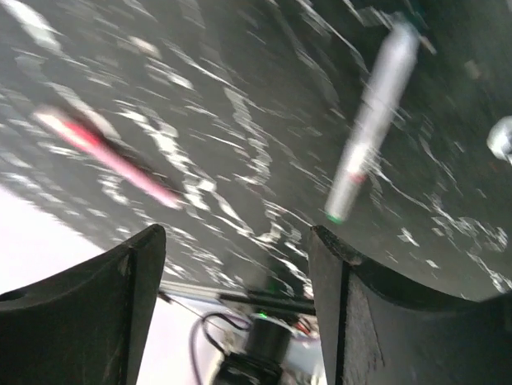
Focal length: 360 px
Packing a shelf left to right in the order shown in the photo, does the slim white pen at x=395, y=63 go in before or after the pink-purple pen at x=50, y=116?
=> After
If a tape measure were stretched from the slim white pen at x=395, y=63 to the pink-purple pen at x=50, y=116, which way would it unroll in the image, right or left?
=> Left
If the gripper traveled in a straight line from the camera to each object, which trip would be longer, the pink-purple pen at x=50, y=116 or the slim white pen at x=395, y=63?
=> The pink-purple pen
